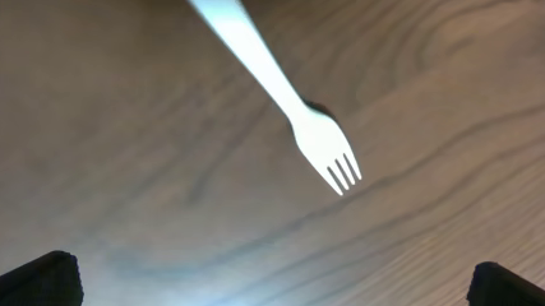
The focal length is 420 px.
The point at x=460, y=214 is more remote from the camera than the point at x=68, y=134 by 5.3 cm.
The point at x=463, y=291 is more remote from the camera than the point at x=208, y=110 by 4.5 cm.
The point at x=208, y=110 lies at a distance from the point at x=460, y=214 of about 17.7 cm.
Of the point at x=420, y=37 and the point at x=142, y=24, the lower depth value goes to the point at x=142, y=24.
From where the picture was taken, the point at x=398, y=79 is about 25.7 cm away.
